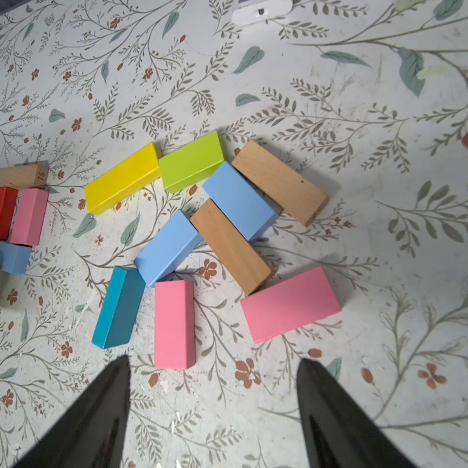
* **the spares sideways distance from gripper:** Right by 1 cm.
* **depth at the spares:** 21 cm.
